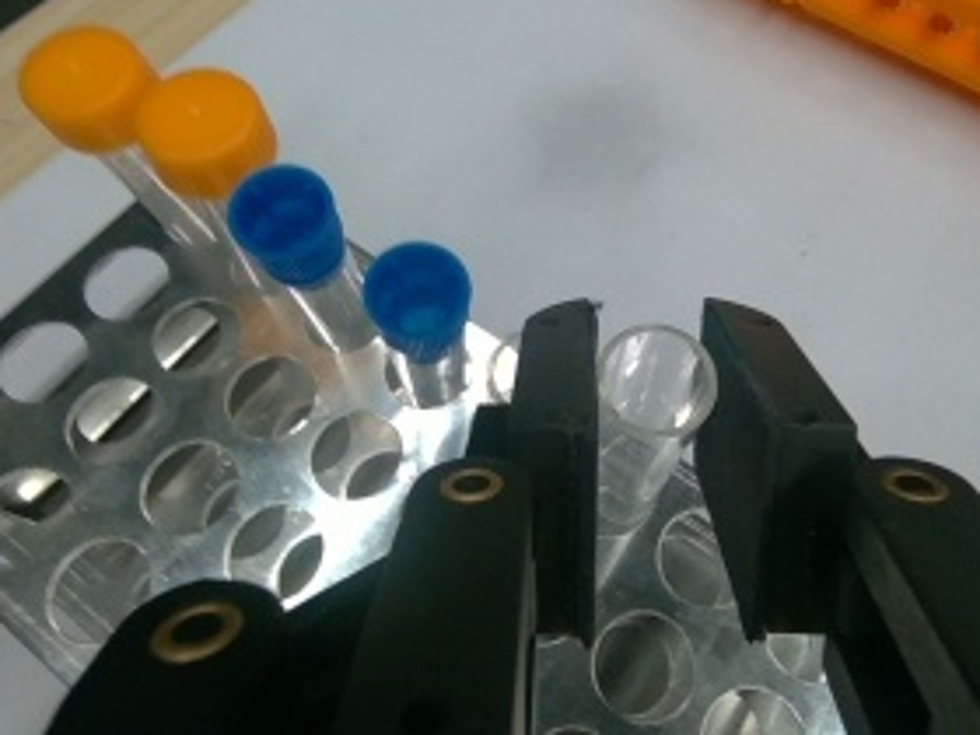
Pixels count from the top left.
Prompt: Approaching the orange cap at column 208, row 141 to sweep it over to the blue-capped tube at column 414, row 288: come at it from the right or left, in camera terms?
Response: Left.

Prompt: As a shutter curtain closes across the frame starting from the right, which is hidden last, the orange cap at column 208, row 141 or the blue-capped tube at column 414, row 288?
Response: The orange cap.

